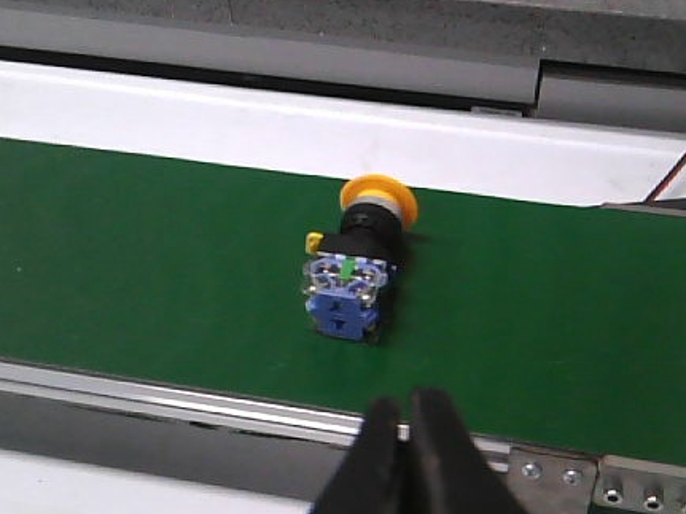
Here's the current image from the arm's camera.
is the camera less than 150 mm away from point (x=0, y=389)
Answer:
no
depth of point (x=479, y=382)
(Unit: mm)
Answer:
322 mm
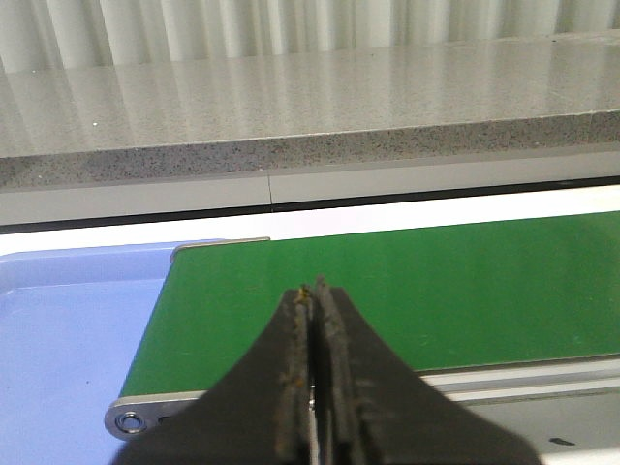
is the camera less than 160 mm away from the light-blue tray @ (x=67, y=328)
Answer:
no
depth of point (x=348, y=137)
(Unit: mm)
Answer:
536 mm
